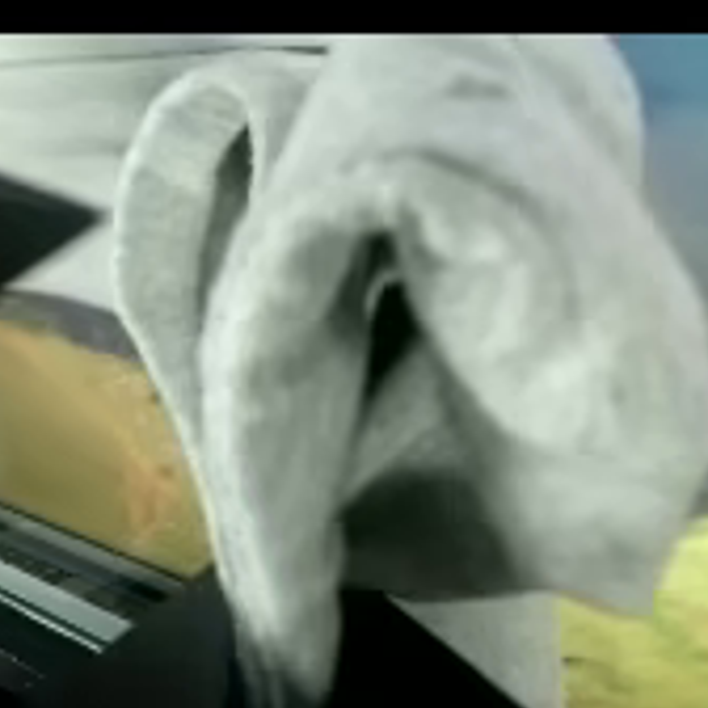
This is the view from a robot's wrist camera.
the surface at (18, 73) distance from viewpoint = 51 centimetres
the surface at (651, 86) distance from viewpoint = 33 centimetres
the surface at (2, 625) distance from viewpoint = 69 centimetres
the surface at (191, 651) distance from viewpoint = 12 centimetres
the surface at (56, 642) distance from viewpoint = 66 centimetres
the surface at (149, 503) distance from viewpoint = 55 centimetres
